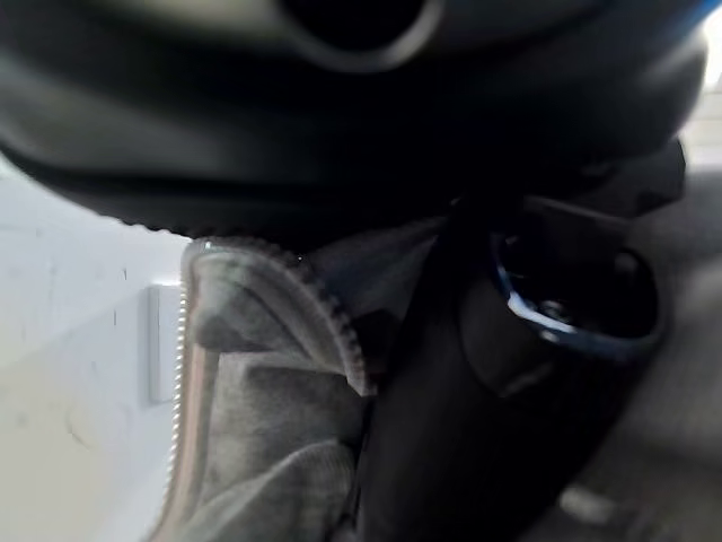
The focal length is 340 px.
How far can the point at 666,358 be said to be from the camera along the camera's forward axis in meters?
0.064

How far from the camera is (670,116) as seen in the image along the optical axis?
2.37 inches

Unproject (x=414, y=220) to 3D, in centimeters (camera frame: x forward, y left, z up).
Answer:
(6.7, -0.7, 1.2)

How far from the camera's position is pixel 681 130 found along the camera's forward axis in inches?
2.62

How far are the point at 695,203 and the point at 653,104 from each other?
47 millimetres

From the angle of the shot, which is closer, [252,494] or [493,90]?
[493,90]

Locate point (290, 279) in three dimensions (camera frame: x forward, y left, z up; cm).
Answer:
(6.5, 1.7, 0.1)

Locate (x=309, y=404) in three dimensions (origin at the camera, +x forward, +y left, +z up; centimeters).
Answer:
(7.6, 1.5, -2.7)

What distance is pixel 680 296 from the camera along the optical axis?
63 mm

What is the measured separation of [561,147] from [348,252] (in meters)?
0.042

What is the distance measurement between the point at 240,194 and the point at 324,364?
0.123ft

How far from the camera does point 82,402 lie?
0.691 feet

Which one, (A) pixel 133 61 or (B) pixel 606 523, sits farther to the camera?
(B) pixel 606 523

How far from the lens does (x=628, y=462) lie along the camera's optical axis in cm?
6.8

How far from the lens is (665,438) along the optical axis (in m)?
0.066

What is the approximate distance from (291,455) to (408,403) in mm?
30

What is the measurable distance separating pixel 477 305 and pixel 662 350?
0.119 ft

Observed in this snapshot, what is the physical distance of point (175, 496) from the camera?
0.081m

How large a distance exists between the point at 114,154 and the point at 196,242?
1.9 centimetres

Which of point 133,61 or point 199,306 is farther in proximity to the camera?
point 199,306

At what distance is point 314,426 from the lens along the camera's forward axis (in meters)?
0.077
